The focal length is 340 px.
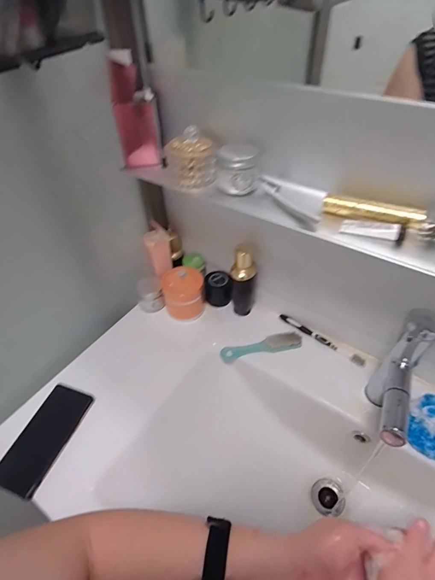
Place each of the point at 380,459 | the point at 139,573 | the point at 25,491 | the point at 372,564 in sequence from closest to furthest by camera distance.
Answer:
the point at 139,573 < the point at 372,564 < the point at 25,491 < the point at 380,459

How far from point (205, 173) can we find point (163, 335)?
1.169ft

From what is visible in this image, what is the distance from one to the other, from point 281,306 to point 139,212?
34.6 centimetres

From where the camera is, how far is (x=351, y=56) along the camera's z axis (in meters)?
1.644

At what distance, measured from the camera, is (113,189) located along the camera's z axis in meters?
0.576

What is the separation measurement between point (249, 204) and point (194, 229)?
284 millimetres

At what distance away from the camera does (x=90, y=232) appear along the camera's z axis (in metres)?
0.606

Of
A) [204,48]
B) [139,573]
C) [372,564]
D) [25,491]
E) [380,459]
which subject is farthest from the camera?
[204,48]

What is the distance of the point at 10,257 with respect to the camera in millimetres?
533

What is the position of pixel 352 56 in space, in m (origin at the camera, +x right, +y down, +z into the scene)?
(0.648, -1.125, 1.642)

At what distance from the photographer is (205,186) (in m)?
0.522

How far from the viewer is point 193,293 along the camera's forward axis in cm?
67.8

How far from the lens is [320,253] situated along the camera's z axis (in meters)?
0.671

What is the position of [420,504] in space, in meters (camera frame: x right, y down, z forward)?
(0.325, 0.344, 0.548)

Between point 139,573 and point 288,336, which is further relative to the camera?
point 288,336

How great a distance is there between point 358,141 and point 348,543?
20.94 inches

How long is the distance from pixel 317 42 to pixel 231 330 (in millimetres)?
906

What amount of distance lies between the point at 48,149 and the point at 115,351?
39.7 centimetres

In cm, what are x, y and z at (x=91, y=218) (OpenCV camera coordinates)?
(-21.6, -12.3, 58.5)

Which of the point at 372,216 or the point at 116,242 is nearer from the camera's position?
the point at 372,216

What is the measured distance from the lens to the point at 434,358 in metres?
0.586

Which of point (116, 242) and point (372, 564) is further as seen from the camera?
point (116, 242)

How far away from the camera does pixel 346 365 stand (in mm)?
654
